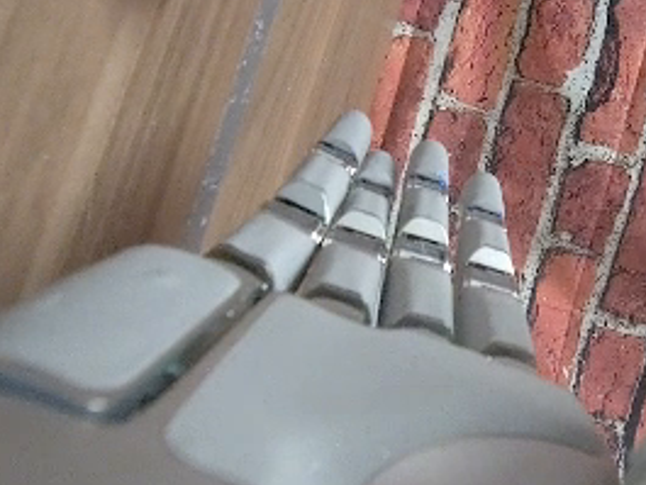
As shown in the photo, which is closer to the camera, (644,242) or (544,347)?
(644,242)

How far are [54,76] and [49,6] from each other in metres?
0.017

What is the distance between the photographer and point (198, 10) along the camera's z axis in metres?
0.210

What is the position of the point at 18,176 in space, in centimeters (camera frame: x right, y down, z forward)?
(-7.3, -1.6, 16.2)

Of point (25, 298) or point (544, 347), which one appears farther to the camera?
point (544, 347)

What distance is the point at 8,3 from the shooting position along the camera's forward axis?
142mm

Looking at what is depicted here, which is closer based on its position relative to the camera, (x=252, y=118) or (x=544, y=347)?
(x=252, y=118)

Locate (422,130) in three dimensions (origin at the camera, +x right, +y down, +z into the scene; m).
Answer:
(0.100, -0.103, 0.527)

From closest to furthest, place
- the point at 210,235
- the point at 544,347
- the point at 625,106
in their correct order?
the point at 210,235 < the point at 625,106 < the point at 544,347

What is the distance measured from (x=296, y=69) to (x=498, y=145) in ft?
0.872

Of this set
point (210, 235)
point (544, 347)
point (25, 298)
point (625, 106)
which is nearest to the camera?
point (25, 298)

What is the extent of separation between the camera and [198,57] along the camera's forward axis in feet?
0.722

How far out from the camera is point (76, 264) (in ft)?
0.645

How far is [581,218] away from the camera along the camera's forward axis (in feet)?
1.570

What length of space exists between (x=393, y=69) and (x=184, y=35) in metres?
0.361

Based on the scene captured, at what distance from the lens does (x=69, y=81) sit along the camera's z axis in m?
0.166

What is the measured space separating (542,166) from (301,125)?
259mm

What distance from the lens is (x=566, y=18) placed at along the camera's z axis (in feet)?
1.500

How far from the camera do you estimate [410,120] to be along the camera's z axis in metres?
0.530

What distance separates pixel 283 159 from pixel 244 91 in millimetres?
80

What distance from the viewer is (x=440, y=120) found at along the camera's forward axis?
52.2cm

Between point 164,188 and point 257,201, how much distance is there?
9.5 cm

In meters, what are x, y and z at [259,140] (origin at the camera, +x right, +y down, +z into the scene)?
(-0.029, -0.049, 0.297)
